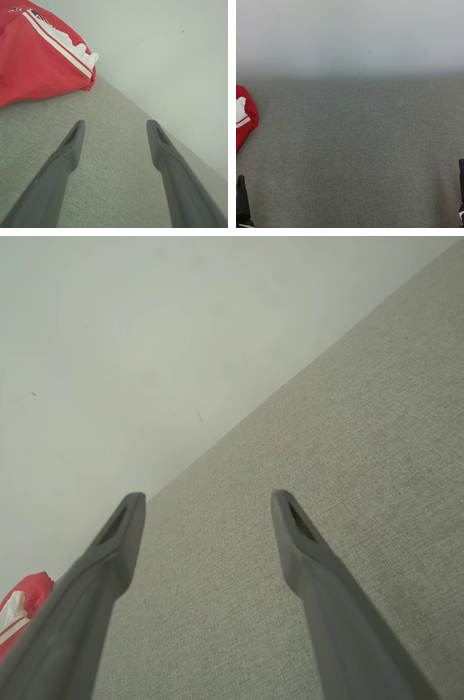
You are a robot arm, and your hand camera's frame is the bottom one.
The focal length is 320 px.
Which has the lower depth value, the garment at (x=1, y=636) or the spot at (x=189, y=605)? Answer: The spot at (x=189, y=605), by the look of it.
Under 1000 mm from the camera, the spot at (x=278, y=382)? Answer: yes
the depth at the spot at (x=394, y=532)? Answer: Somewhere near 18.2 cm.
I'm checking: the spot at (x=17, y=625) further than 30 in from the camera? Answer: no
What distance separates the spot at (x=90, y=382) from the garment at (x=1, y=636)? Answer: I get 43.8 cm.
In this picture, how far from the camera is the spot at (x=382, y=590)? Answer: Roughly 16.6 cm.
